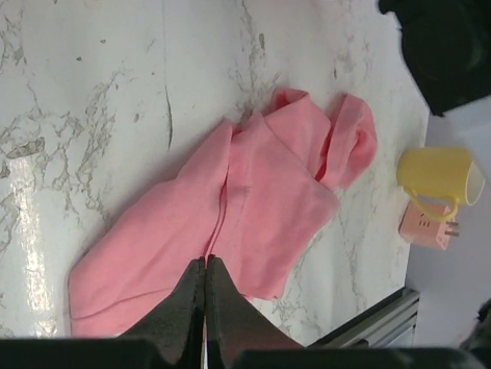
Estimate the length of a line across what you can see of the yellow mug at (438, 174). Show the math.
Actual size ~ 10.1 cm
Endpoints: (420, 148), (459, 203)
Size in pixels = sqrt((459 - 420)**2 + (203 - 148)**2) = 67 px
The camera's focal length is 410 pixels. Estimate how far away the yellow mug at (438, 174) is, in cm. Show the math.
Depth = focal length * actual size / size in pixels = 410 * 10.1 / 67 = 61.8 cm
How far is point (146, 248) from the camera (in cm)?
32.4
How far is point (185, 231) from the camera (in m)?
0.338
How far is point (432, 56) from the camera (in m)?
0.214
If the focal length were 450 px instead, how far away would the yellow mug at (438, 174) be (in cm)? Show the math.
Depth = focal length * actual size / size in pixels = 450 * 10.1 / 67 = 67.8 cm
